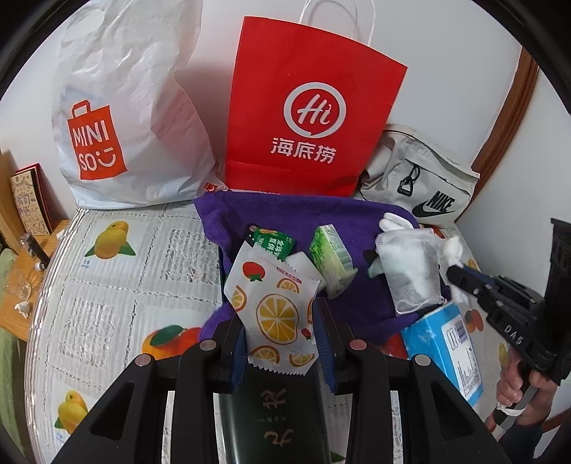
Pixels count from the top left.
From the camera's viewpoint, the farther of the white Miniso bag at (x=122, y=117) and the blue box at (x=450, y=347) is the blue box.
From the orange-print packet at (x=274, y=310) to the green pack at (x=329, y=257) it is 14.6 centimeters.
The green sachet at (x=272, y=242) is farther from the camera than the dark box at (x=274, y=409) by 13.1 centimeters.
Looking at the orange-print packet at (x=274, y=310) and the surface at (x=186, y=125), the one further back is the surface at (x=186, y=125).
